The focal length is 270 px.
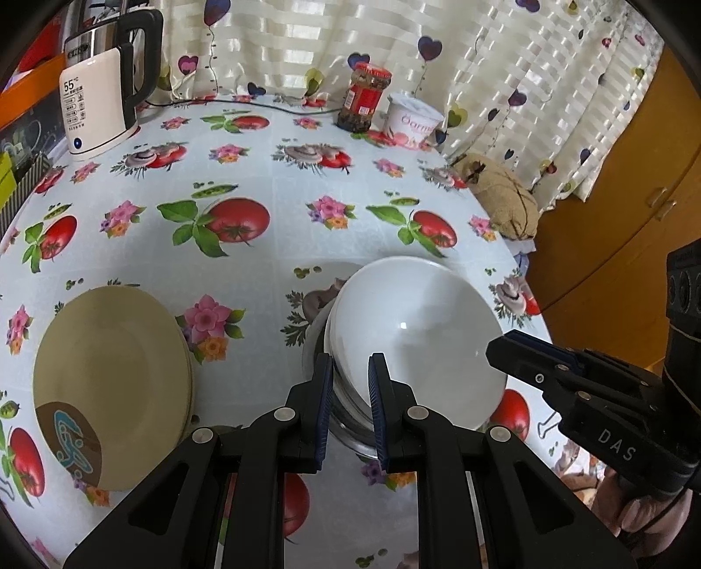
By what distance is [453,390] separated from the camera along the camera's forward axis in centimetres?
15.2

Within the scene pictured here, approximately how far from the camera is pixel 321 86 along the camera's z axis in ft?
1.459

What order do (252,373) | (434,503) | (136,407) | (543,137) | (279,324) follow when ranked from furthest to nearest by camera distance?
(543,137), (279,324), (252,373), (136,407), (434,503)

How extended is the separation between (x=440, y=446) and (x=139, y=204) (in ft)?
1.110

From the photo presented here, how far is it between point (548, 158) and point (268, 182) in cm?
89.5

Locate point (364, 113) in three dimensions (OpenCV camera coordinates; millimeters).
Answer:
(28, -319, 398)

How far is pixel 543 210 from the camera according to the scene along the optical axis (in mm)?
737

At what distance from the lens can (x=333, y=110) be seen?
0.482 meters

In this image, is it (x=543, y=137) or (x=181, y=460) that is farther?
(x=543, y=137)

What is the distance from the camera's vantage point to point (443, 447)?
61 mm

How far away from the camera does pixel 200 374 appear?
0.170 m

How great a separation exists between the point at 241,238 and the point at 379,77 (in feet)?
1.161

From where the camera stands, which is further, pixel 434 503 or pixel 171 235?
pixel 171 235

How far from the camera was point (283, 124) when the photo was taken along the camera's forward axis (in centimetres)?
39.1

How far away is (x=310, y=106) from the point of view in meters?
0.464

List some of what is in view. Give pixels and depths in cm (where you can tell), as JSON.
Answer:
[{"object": "kettle", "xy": [105, 88]}, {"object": "white bowl", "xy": [416, 333], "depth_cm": 17.3}, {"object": "yogurt tub", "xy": [414, 121], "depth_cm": 40.8}, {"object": "red-lidded jar", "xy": [364, 99], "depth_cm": 37.4}, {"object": "steel bowl", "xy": [351, 431]}]

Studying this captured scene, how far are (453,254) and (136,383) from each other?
0.351 metres

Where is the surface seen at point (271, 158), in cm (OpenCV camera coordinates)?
(-10.4, -18.3, 32.2)
